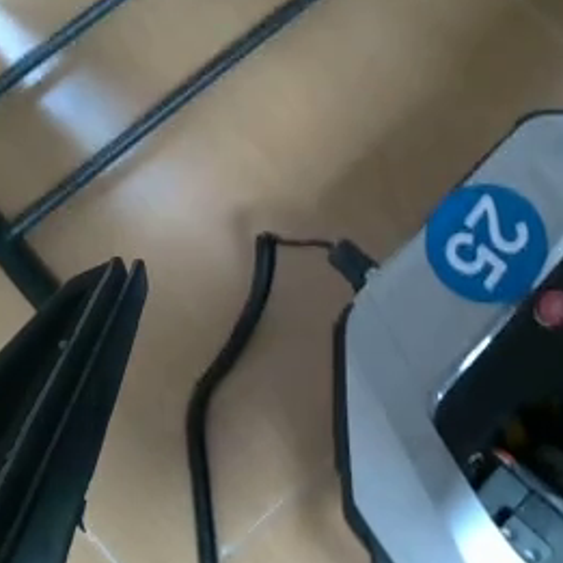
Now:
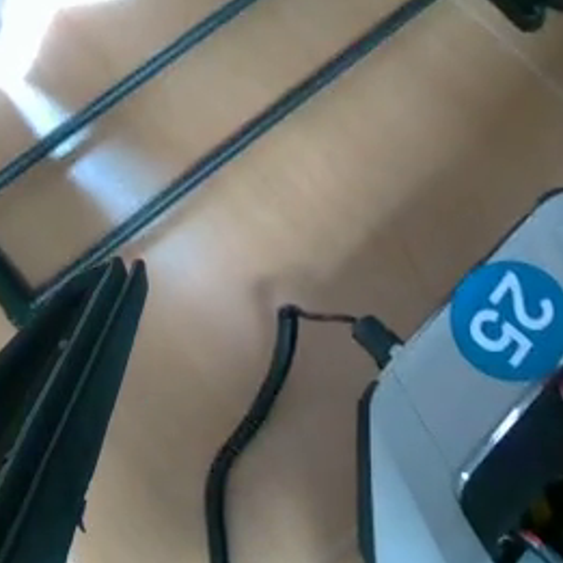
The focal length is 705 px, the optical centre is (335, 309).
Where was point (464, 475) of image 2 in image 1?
[439, 395]
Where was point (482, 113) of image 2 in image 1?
[462, 40]
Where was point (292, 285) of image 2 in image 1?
[270, 214]
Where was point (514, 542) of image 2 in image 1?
[486, 460]
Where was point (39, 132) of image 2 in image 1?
[6, 56]
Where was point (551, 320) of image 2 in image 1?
[525, 242]
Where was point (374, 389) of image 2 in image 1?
[349, 312]
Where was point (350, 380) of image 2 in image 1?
[326, 304]
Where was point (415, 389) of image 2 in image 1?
[390, 312]
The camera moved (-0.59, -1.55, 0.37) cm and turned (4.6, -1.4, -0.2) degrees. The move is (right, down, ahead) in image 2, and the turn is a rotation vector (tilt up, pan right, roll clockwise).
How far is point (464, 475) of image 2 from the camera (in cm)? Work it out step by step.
Match in image 1: (439, 395)
Lens distortion: small
With the camera's turn undone = (439, 395) rotated by (-4.6, 1.4, 0.2) degrees = (458, 454)
Disparity in y = 454 - 475 = -21 px
Pixels from centre = 454 - 309 = 145 px
Depth = (focal length × move down - pixels from centre × move ahead) / disparity = (705 × (-1.55) - 145 × 0.37) / (-21) = (-1092.75 - 53.65) / (-21) = -1146.4 / (-21) = 54.6 cm
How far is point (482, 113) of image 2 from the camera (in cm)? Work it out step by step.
Match in image 1: (462, 40)
Lens distortion: small
With the camera's turn undone = (462, 40) rotated by (-4.6, 1.4, 0.2) degrees = (477, 102)
Disparity in y = 102 - 113 = -11 px
Pixels from centre = 102 - 309 = -207 px
Depth = (focal length × move down - pixels from centre × move ahead) / disparity = (705 × (-1.55) - (-207) × 0.37) / (-11) = (-1092.75 - (-76.59)) / (-11) = -1016.16 / (-11) = 92.4 cm
